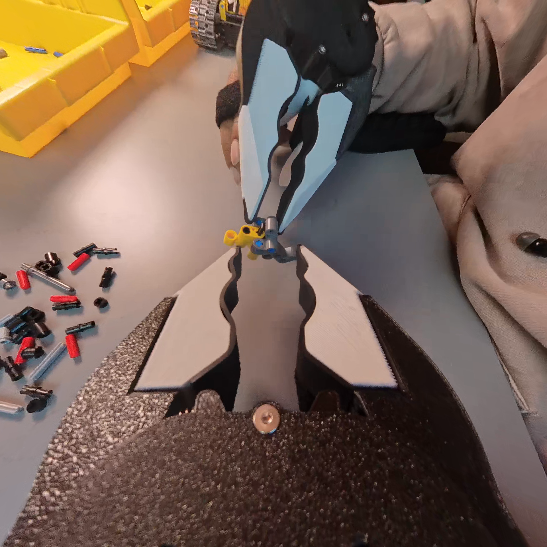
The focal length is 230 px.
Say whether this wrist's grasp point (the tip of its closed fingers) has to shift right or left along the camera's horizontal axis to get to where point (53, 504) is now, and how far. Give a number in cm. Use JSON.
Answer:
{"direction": "left", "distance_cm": 4.1}

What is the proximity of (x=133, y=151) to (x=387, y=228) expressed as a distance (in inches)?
10.94

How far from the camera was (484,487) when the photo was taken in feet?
0.149

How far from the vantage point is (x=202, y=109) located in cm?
29.3

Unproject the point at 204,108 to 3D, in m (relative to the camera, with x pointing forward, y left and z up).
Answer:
(0.294, 0.088, 0.211)

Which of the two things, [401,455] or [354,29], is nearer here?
[401,455]

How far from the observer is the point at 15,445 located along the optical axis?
0.415 feet

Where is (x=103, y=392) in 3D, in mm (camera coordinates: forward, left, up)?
(61, 45, -32)

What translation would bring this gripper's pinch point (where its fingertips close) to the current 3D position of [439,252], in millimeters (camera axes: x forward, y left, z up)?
(70, -161, 6)

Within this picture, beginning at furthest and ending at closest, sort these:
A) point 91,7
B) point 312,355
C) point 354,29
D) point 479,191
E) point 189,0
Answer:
point 189,0 → point 91,7 → point 479,191 → point 354,29 → point 312,355

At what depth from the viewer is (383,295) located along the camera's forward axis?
195mm

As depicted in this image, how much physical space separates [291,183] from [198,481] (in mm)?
154

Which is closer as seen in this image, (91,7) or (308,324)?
(308,324)

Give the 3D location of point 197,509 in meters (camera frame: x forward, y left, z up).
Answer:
(0.040, 0.013, -0.041)

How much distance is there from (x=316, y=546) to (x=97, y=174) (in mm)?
295

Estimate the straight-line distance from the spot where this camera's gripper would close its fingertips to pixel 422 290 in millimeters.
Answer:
143

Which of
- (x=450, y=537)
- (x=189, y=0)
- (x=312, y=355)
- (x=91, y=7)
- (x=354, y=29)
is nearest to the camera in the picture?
(x=450, y=537)

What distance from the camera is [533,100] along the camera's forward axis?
0.175 m

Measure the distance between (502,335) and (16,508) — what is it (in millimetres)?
317

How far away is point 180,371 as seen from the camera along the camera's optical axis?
0.066m

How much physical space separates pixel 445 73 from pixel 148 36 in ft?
1.171

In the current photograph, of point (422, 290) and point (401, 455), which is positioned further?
point (422, 290)

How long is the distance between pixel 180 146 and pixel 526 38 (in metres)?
0.359

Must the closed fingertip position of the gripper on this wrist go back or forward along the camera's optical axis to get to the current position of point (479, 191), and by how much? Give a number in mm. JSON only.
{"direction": "forward", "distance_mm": 47}

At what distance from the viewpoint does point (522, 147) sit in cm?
17.3

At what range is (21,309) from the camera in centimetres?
16.0

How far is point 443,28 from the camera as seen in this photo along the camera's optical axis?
0.231m
